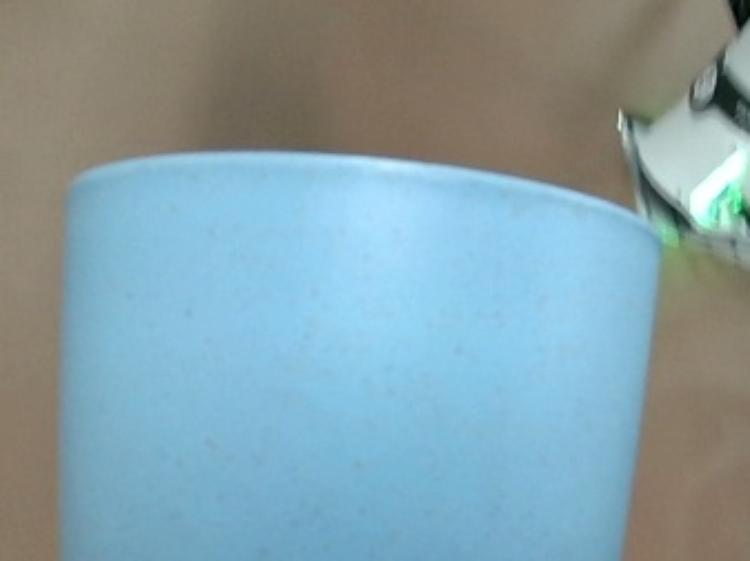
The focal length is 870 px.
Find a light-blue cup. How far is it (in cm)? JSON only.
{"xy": [354, 375], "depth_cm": 8.6}
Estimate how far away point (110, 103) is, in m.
0.735
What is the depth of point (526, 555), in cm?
9.5
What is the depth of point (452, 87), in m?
0.945
